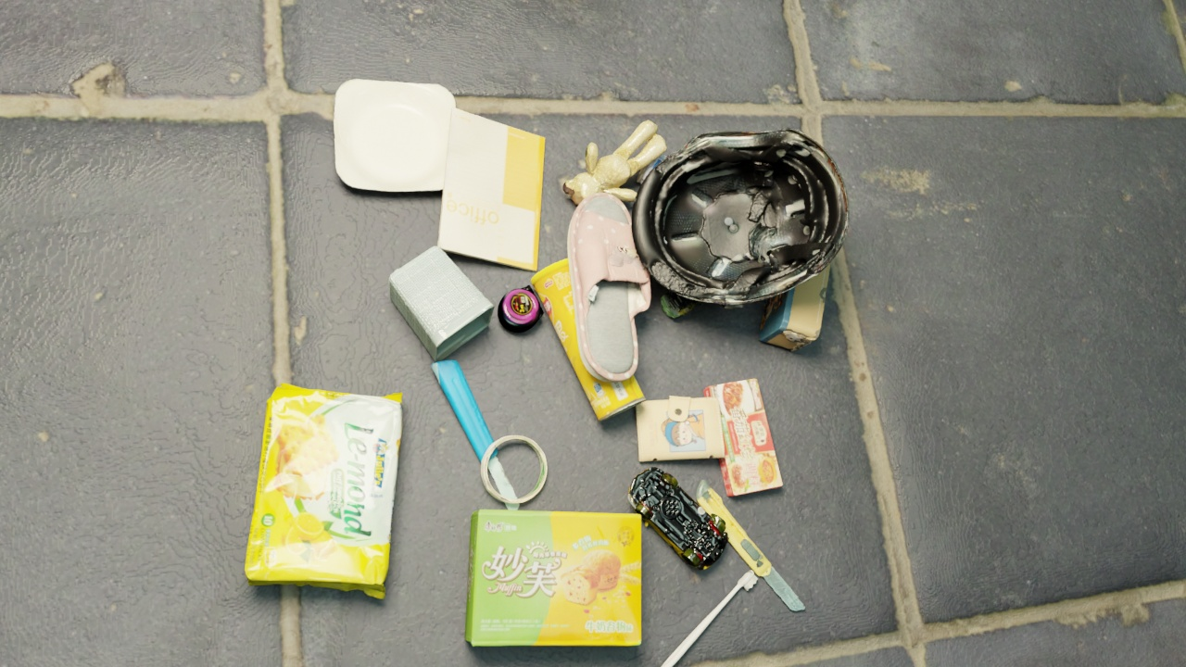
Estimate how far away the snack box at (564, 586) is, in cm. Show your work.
Edges: (469, 577), (642, 577)
Physical size across the view ≈ 21.1 cm
Apparent size = 642 - 469 = 173 px
Focal length ≈ 850 px
Depth = focal length · physical size / apparent size = 850 · 21.1 / 173 = 103.7 cm
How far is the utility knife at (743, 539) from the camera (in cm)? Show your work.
Edges: (698, 484), (796, 611)
Physical size across the view ≈ 21.5 cm
Apparent size = √((796 - 698)² + (611 - 484)²) = 160 px
Depth = focal length · physical size / apparent size = 850 · 21.5 / 160 = 114.2 cm
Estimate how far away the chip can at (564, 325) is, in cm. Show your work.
Edges: (550, 264), (623, 411)
Physical size across the view ≈ 21.7 cm
Apparent size = √((623 - 550)² + (411 - 264)²) = 164 px
Depth = focal length · physical size / apparent size = 850 · 21.7 / 164 = 112.5 cm
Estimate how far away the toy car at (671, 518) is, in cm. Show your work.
Edges: (633, 478), (721, 555)
Physical size across the view ≈ 15.2 cm
Apparent size = √((721 - 633)² + (555 - 478)²) = 117 px
Depth = focal length · physical size / apparent size = 850 · 15.2 / 117 = 110.4 cm
